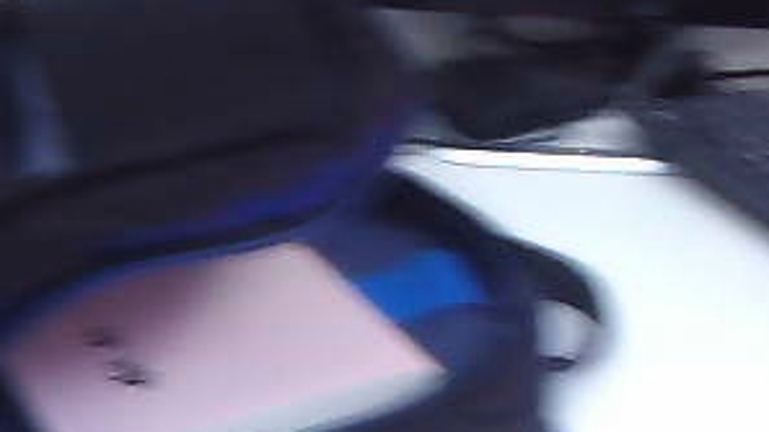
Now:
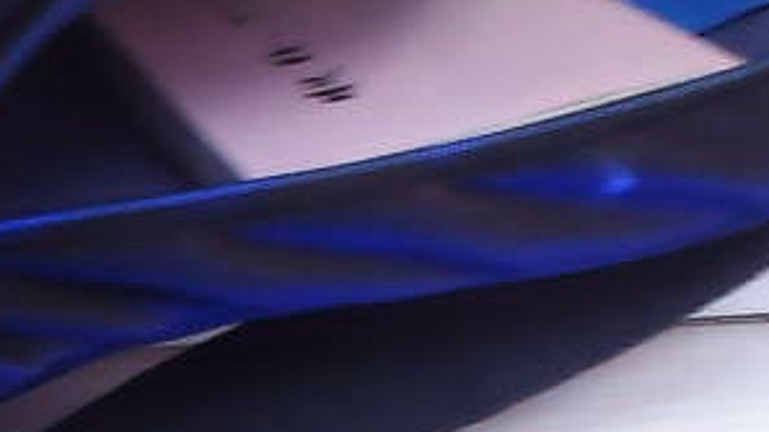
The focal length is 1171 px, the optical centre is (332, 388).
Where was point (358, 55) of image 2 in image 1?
[154, 343]
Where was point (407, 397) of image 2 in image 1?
out of view
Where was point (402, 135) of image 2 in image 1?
[177, 426]
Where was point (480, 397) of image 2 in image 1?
out of view
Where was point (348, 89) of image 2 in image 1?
[143, 377]
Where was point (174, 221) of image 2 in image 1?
out of view
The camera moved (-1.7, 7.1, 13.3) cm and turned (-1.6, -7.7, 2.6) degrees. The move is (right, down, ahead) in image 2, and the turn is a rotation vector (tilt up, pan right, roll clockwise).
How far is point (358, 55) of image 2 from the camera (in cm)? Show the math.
Match in image 1: (154, 343)
Lens distortion: small
Without the rotation = (154, 343) rotated by (1.6, 7.7, -2.6) degrees = (310, 315)
Shift in y = 315 - 55 = 260 px
Pixels from centre = 315 - 388 = -73 px
Depth = (focal length * move down - pixels from centre * move ahead) / shift = (1171 * 7.1 - (-73) * 13.3) / 260 = (8314.1 - (-970.9)) / 260 = 9285 / 260 = 35.7 cm
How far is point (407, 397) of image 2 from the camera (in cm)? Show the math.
Match in image 1: out of view, so can't triangulate
Depth by eye: about 32.2 cm
